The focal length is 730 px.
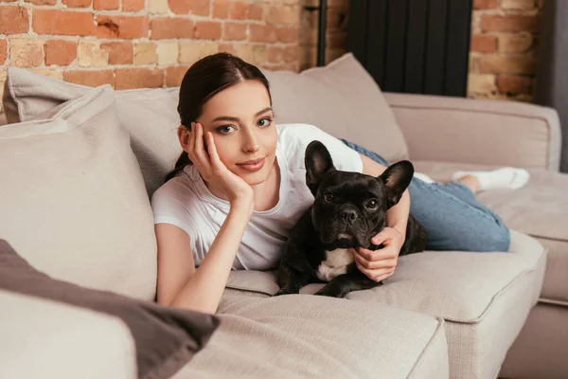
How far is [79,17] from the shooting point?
2.29 meters

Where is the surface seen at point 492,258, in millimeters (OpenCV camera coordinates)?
(562, 185, 1960)

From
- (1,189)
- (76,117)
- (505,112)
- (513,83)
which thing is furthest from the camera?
(513,83)

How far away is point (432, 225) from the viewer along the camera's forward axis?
83.0 inches

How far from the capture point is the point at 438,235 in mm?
2107

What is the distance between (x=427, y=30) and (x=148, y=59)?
1.82 m

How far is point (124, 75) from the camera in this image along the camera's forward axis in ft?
8.31

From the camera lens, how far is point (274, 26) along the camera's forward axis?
3582 mm

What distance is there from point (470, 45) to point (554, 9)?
0.48 meters

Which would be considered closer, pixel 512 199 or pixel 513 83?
pixel 512 199

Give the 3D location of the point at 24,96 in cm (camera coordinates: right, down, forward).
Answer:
(-55, -20, 153)

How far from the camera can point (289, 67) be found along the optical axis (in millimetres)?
3816

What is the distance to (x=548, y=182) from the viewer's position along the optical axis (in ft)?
9.52

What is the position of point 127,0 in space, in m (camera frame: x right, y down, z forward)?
(-0.54, -0.65, 2.49)

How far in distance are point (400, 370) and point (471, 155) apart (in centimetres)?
216

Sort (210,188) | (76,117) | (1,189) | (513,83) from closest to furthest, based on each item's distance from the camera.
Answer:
(1,189) < (76,117) < (210,188) < (513,83)

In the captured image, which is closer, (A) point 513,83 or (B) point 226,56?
(B) point 226,56

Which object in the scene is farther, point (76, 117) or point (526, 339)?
point (526, 339)

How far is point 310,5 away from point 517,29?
1124 mm

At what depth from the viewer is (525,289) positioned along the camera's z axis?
77.5 inches

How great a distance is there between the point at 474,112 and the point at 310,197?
5.42 ft

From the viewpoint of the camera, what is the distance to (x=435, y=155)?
130 inches

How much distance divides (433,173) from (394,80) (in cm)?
121
